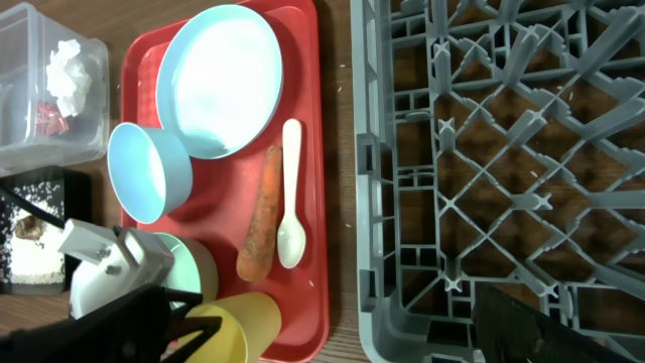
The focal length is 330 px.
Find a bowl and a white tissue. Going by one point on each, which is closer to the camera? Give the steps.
Bowl: at (164, 179), depth: about 34.7 cm
White tissue: at (68, 77), depth: about 43.6 cm
Comparison: 34.7 < 43.6
Answer: bowl
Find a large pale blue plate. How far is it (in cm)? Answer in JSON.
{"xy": [220, 71], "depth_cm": 40.2}
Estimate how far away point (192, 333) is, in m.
0.288
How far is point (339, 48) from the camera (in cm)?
35.1
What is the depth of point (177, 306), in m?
0.297
